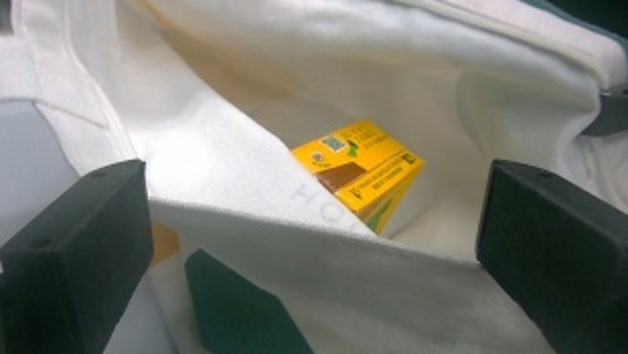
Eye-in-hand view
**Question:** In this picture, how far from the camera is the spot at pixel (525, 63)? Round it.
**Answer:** Depth: 0.19 m.

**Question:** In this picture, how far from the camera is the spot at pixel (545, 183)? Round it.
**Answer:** Depth: 0.10 m.

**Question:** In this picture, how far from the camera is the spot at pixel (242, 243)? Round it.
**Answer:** Depth: 0.12 m.

